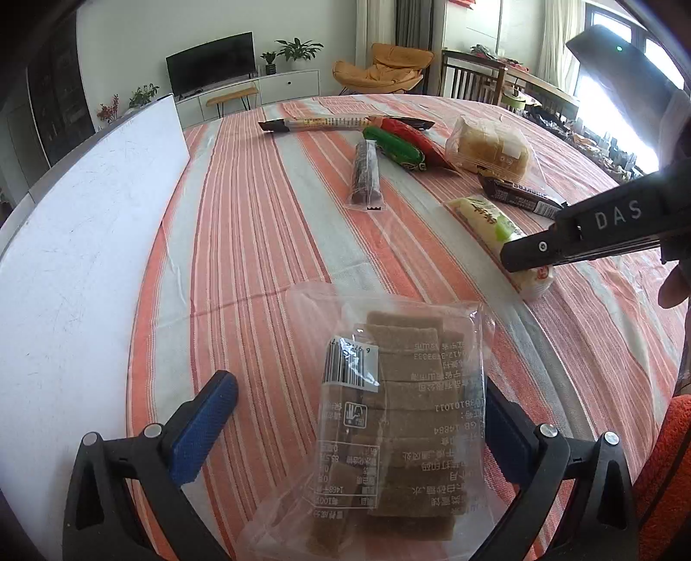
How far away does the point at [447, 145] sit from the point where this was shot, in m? Maybe 0.221 m.
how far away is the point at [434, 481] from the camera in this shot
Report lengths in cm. Looks like 6.8 cm.
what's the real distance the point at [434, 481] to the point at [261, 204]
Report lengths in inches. roughly 8.1 in
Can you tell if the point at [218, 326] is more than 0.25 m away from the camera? No.
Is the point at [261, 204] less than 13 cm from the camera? No.
